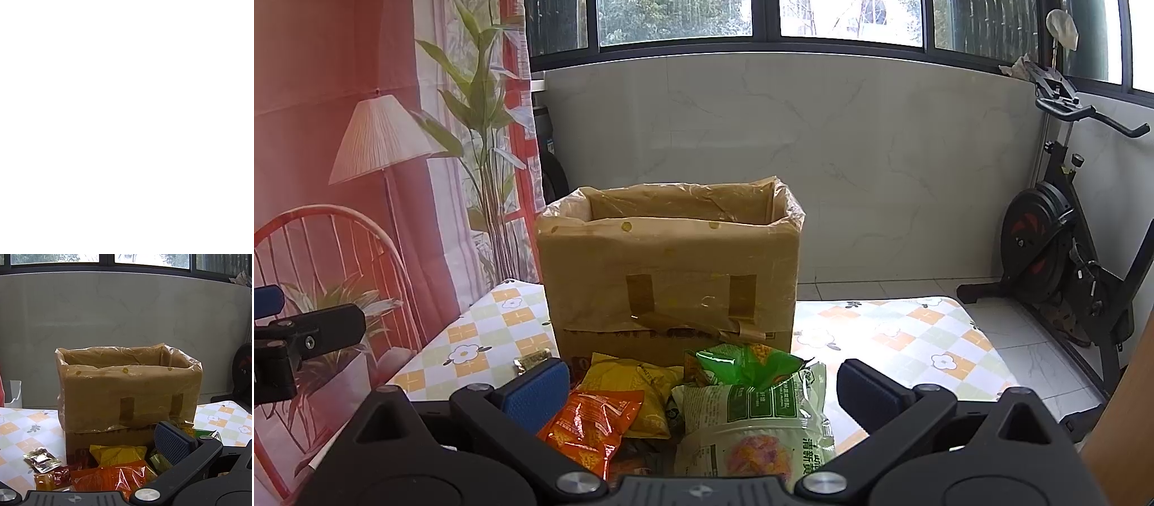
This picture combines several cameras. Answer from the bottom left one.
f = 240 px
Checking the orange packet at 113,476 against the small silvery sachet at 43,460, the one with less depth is the orange packet.
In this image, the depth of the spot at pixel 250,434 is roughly 0.655 m.
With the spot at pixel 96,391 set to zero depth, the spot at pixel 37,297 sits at 1.016 m.
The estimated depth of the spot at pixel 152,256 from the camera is 1.737 m.
